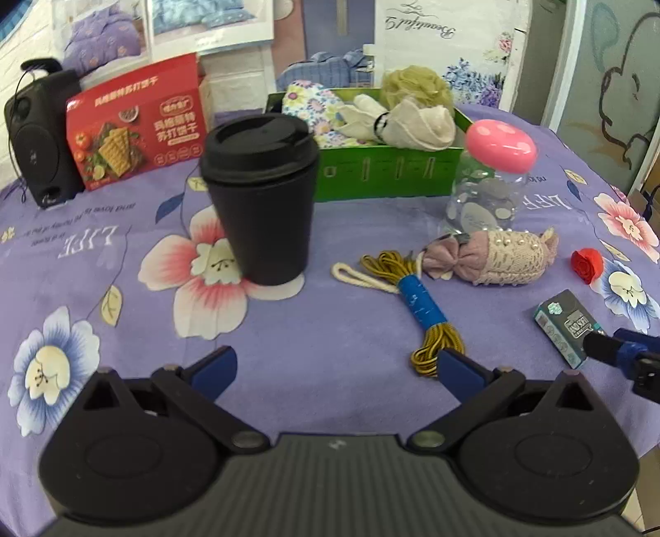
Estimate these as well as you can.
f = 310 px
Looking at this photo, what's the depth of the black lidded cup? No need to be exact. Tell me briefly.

The black lidded cup lies at roughly 18 cm from the camera.

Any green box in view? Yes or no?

yes

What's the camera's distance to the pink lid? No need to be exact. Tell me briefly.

The range from the camera to the pink lid is 20 cm.

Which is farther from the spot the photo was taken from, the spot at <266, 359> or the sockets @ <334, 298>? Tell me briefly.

I can't find the sockets in this picture.

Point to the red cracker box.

<136, 124>

